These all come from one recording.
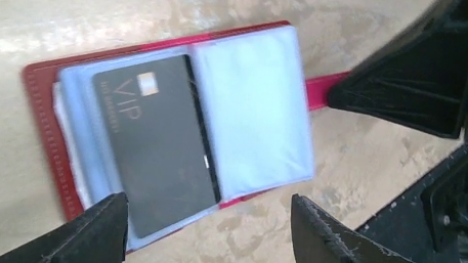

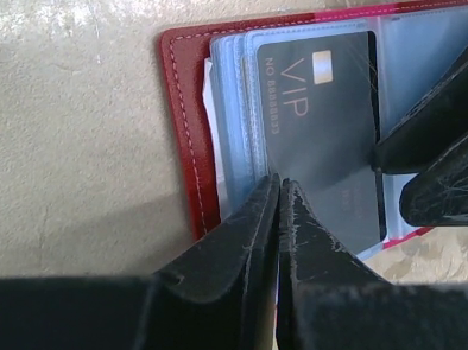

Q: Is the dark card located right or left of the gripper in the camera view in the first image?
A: left
